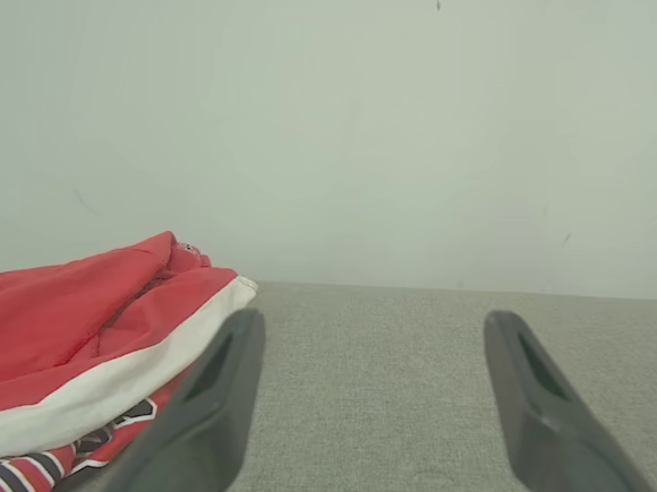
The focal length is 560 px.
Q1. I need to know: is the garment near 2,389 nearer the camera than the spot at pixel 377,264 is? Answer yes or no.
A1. yes

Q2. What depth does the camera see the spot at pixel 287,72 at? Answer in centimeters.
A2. 60.8 cm

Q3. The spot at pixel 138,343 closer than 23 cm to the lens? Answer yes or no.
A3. no

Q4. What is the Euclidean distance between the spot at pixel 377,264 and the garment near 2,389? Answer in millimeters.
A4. 468 mm

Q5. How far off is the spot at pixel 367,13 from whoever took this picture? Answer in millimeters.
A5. 585 mm

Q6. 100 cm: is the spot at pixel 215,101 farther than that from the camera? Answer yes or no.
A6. no

